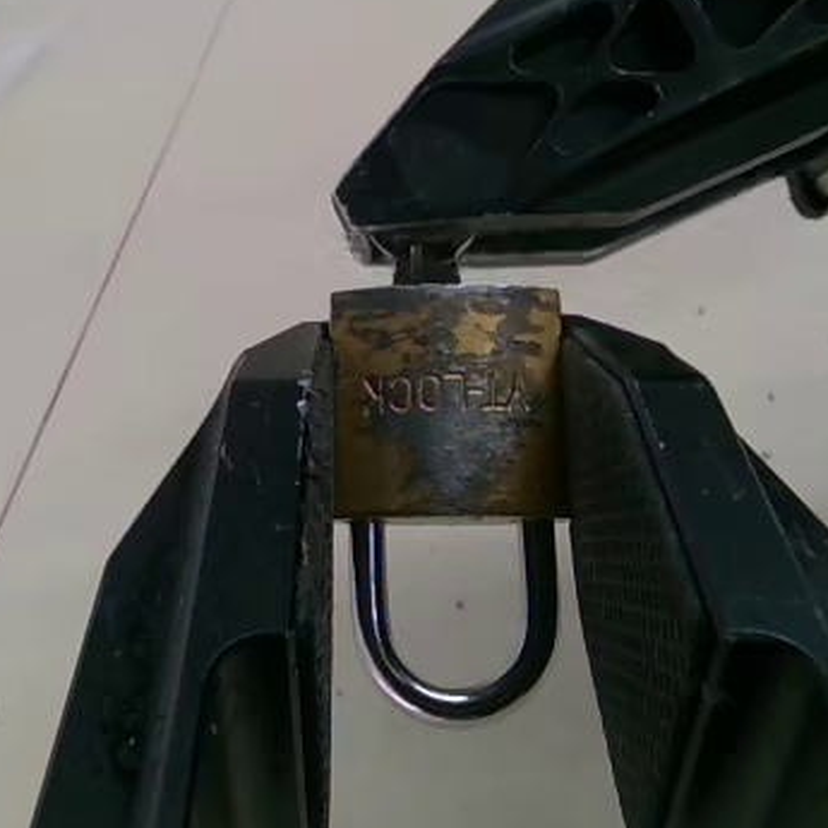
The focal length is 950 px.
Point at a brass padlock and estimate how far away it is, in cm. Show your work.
Pixel: (445, 368)
Opposite edges: (446, 286), (450, 516)
Span in the image = √((450 - 446)² + (516 - 286)²) = 230 px
Real span ≈ 2.3 cm
Depth = focal length × real span / span in the image = 950 × 2.3 / 230 = 9.5 cm
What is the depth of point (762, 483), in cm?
6.7
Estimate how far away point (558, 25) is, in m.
0.094
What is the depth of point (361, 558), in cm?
10.0
